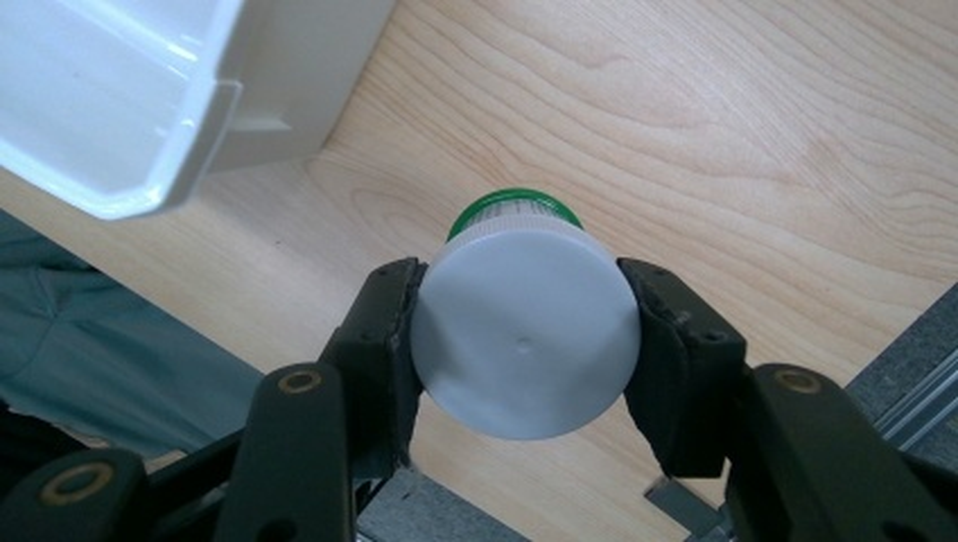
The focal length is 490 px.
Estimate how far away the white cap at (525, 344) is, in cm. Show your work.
True size ≈ 4.1 cm
Edge pixels: (525, 215), (525, 439)
Size in the image = 439 - 215 = 224 px
Depth = focal length * true size / size in the image = 490 * 4.1 / 224 = 9.0 cm
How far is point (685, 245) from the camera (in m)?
0.25
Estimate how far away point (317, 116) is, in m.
0.22
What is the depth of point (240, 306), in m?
0.28
